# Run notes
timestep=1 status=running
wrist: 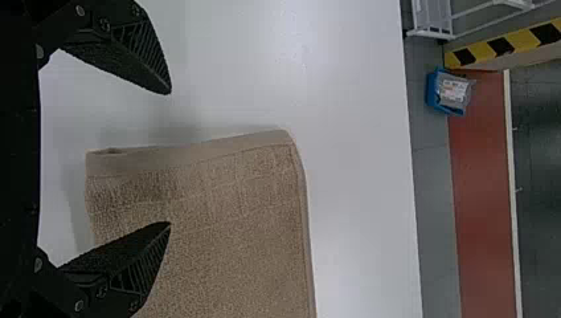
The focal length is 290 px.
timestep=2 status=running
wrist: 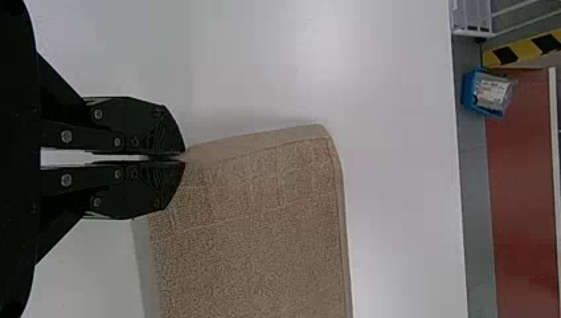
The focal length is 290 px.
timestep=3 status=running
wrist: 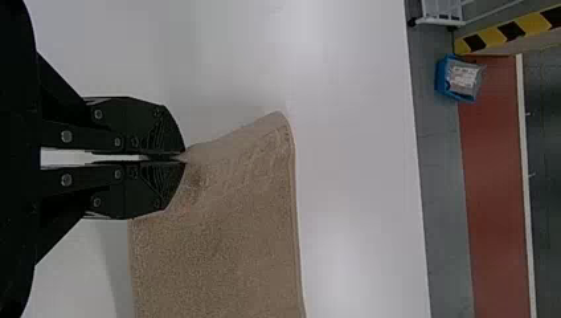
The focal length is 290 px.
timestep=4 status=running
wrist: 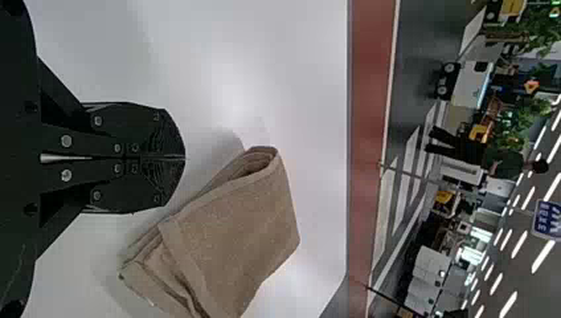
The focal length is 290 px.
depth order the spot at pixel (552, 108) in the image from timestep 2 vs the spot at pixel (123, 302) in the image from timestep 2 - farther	The spot at pixel (552, 108) in the image from timestep 2
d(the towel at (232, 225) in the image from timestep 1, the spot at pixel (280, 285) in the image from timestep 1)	7.7 centimetres
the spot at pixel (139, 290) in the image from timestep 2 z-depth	20.9 centimetres
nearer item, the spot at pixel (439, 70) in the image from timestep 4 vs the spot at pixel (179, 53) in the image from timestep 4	The spot at pixel (179, 53) in the image from timestep 4
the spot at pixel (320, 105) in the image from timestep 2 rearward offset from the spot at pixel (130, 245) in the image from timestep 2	6.7 centimetres
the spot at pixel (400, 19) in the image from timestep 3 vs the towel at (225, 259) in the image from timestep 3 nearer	The towel at (225, 259) in the image from timestep 3
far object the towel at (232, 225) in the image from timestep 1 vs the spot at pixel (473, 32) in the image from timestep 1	The spot at pixel (473, 32) in the image from timestep 1
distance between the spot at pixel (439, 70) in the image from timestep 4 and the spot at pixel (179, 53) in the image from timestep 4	560.2 centimetres
